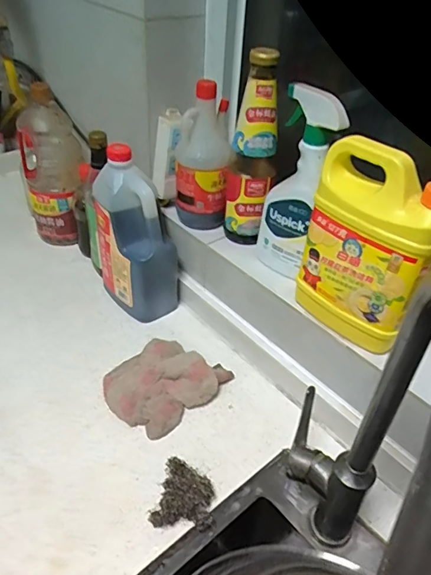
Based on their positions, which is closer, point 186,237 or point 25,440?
point 25,440

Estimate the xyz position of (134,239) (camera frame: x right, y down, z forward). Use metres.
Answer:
(-0.124, -0.074, 0.702)

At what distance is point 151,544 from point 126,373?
23.2 centimetres

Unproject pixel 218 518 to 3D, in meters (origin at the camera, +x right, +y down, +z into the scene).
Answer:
(0.003, 0.268, 0.532)

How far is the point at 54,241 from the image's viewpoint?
3.113 feet

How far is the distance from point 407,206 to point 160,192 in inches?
16.83

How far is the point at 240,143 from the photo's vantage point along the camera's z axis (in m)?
0.628

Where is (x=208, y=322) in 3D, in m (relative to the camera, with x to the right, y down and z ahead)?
(-0.012, 0.058, 0.772)

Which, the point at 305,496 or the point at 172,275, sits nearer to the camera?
the point at 305,496

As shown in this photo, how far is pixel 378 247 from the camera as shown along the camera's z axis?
0.478 metres

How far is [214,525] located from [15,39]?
851 mm

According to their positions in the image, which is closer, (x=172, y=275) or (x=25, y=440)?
(x=25, y=440)

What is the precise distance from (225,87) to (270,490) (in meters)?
0.584

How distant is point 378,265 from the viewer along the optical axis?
48.7 cm

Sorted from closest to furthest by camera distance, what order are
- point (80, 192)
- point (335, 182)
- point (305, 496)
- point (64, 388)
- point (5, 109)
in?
point (335, 182) < point (305, 496) < point (64, 388) < point (80, 192) < point (5, 109)

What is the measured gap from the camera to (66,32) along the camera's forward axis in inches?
37.93

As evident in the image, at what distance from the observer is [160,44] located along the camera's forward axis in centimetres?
66.0

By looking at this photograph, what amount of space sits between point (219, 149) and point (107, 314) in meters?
0.335

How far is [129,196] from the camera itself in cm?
70.0

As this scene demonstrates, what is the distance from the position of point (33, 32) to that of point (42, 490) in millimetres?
804

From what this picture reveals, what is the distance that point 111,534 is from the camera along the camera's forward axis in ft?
1.656

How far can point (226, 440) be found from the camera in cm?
61.0

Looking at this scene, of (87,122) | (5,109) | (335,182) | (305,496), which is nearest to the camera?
(335,182)
